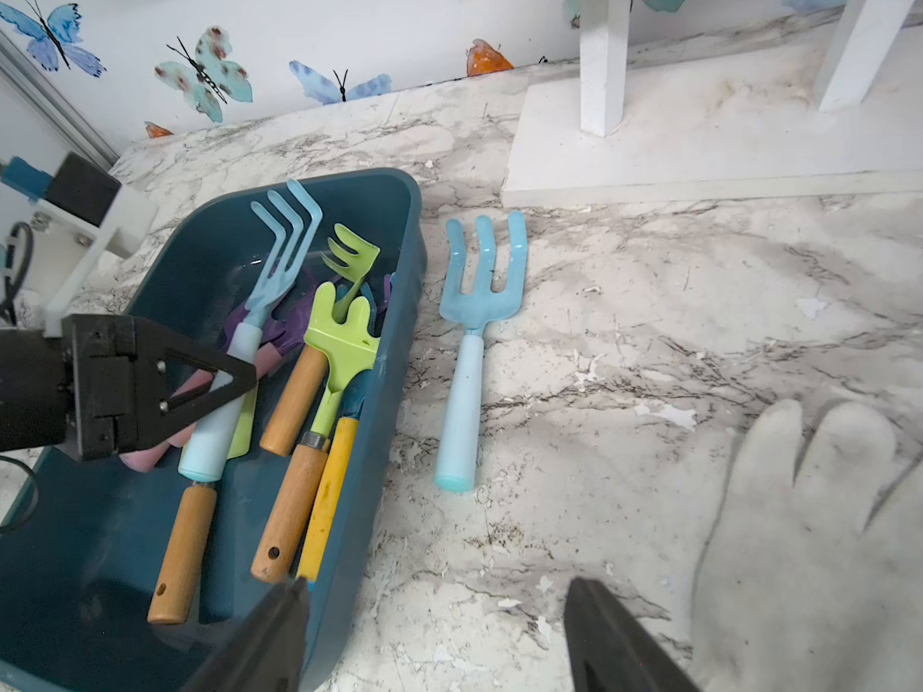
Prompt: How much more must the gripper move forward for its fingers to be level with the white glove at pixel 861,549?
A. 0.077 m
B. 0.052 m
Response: A.

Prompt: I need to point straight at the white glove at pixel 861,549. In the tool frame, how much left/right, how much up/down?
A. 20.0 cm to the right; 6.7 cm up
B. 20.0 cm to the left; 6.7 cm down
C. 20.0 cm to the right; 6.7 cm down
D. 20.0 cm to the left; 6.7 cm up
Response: C.

